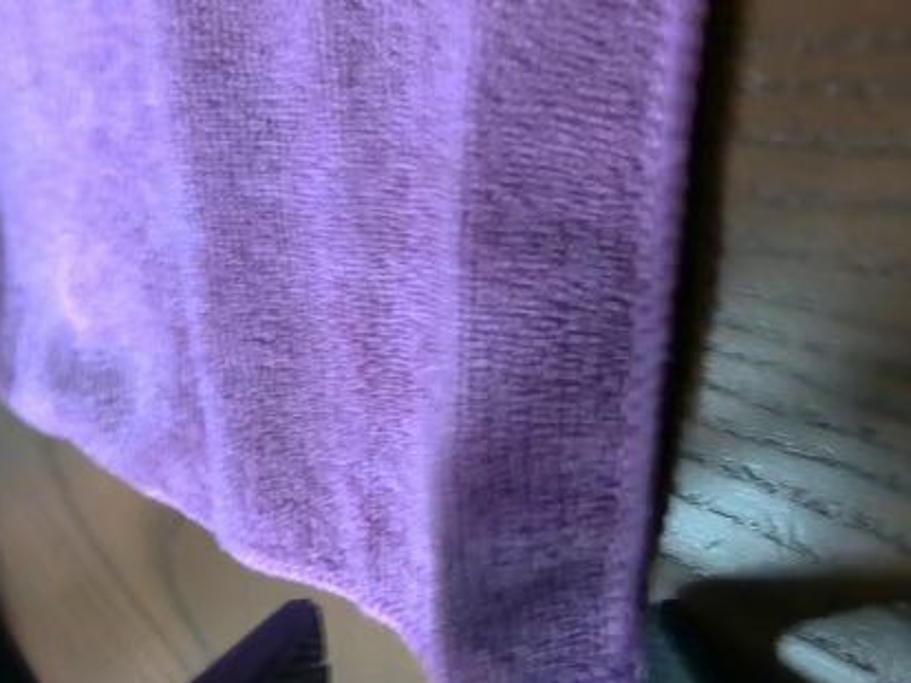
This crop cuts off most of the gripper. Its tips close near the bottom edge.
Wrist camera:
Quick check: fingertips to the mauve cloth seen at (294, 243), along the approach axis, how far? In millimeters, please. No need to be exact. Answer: 59 mm.
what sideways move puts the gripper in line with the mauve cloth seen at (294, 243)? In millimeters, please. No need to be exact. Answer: Left: 34 mm.
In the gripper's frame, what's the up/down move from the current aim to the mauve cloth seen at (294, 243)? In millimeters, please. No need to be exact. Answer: Up: 42 mm.
